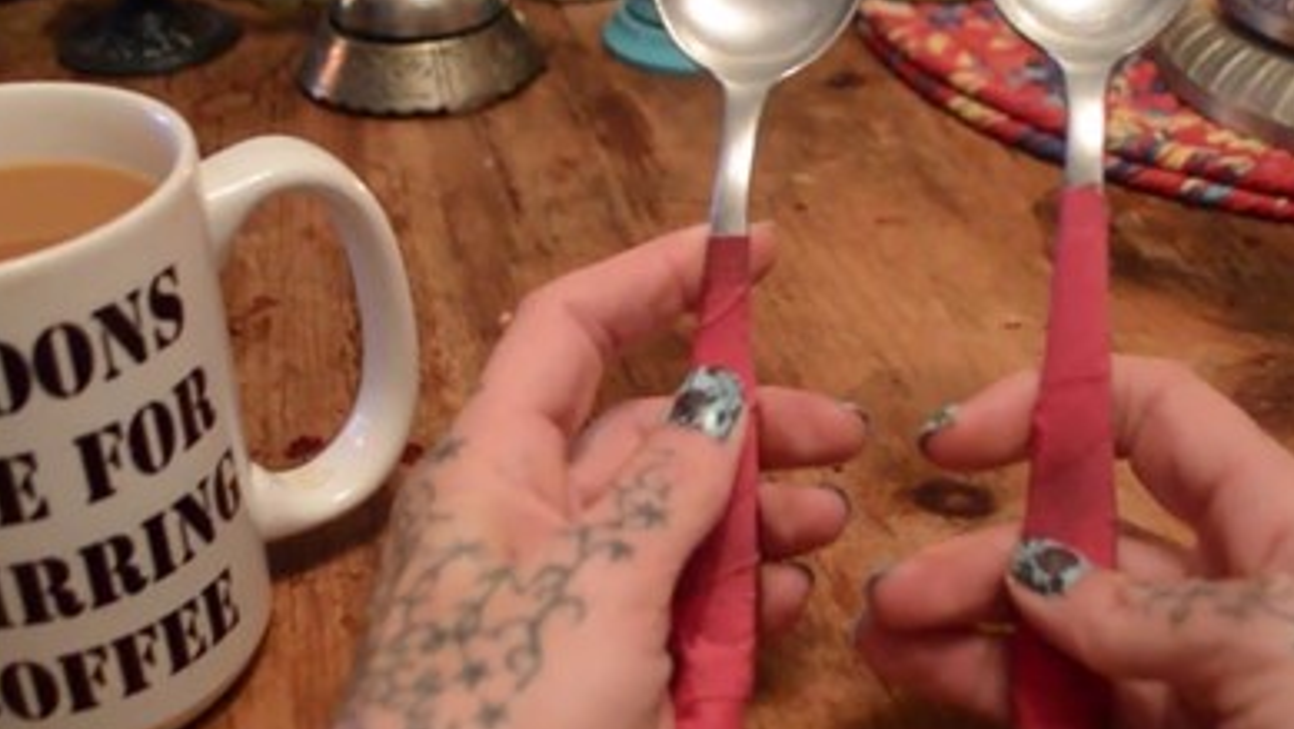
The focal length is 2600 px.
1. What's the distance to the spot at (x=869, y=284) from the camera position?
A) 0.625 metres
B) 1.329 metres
A)
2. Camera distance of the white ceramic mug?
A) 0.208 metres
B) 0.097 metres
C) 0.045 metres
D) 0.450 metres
D)
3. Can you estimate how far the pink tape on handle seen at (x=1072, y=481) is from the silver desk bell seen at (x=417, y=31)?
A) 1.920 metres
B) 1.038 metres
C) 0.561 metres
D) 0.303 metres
D)
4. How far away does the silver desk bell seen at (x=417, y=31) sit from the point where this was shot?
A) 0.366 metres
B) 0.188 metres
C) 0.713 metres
C)
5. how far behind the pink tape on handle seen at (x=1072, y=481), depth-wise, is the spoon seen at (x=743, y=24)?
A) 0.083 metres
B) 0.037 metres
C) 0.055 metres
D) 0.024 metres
A)
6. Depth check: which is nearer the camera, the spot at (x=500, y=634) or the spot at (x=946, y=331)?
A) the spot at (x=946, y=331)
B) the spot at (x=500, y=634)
B)
